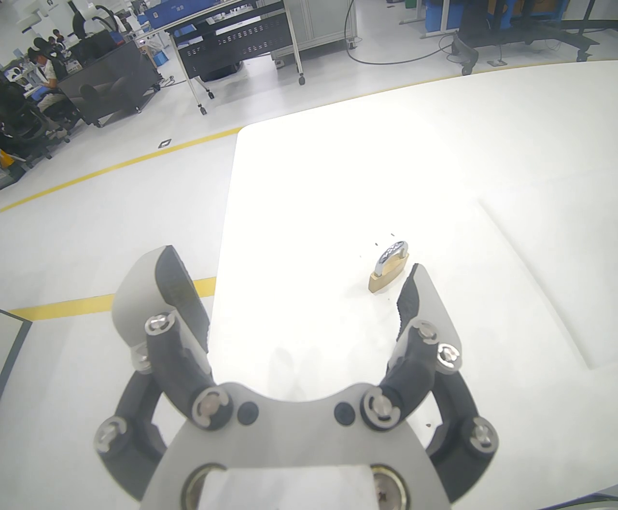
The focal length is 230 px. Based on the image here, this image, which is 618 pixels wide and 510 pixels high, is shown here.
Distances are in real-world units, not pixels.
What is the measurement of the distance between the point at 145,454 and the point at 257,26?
9.307 feet

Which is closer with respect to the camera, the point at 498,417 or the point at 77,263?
the point at 498,417

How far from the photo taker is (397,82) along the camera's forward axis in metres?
1.828

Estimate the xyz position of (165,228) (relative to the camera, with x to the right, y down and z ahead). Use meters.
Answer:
(-0.846, -0.165, 1.439)

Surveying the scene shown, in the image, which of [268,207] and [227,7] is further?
[227,7]

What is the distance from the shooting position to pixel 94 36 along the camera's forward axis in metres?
2.506

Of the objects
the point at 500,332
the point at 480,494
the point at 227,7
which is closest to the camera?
the point at 480,494

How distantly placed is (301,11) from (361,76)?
1098mm

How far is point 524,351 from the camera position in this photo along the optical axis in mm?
185

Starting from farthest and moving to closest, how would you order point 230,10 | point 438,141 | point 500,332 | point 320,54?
point 320,54 > point 230,10 > point 438,141 > point 500,332

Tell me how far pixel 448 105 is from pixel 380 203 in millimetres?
259

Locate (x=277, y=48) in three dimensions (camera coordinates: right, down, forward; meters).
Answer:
(-0.210, -1.940, 2.077)

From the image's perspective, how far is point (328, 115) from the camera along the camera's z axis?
439mm

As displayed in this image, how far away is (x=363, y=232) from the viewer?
28.3 centimetres

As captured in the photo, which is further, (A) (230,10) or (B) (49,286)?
(A) (230,10)

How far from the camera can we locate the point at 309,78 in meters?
2.256

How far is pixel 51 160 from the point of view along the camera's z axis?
276.0cm

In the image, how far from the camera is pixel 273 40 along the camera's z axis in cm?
203.1

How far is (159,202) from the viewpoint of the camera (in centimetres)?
162.1

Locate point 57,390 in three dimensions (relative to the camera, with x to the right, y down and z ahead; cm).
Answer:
(-117.2, 65.5, 100.7)

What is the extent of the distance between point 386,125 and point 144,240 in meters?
1.535

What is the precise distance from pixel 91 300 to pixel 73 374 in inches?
15.69

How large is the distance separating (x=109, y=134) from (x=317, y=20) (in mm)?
2779
